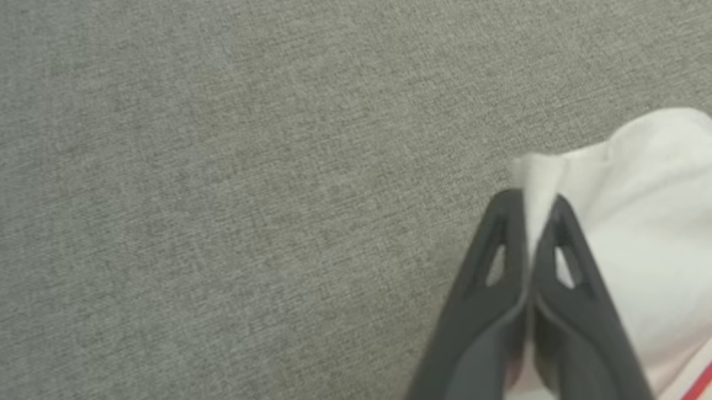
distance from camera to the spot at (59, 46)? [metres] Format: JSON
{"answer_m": 0.230}
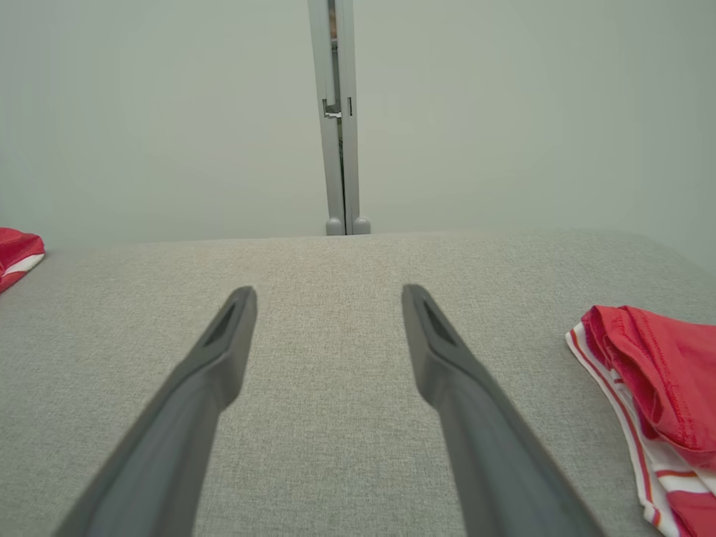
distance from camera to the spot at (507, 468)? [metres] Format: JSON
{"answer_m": 0.065}
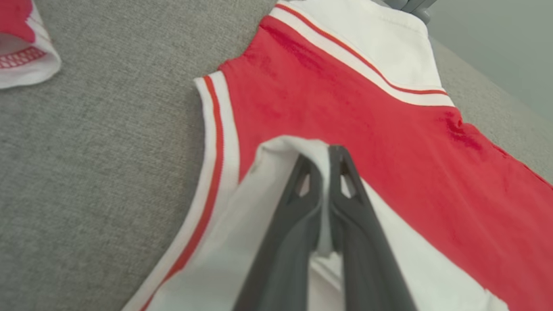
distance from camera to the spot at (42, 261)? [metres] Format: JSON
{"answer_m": 0.116}
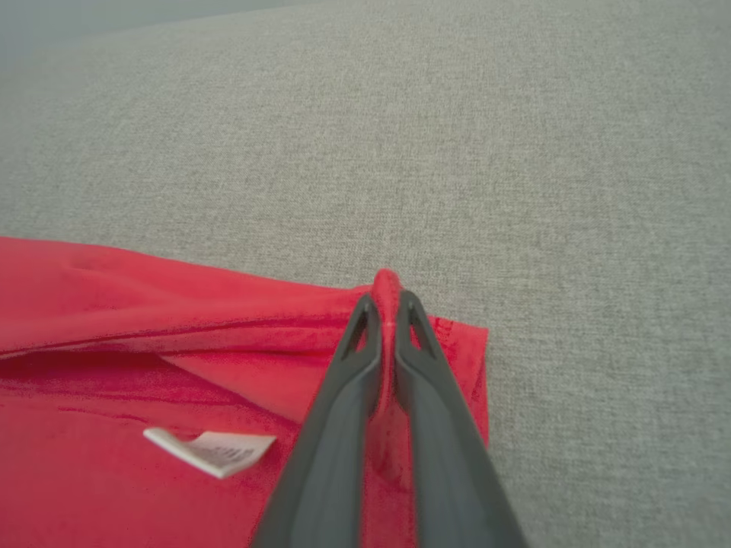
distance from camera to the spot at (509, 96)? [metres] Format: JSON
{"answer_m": 0.197}
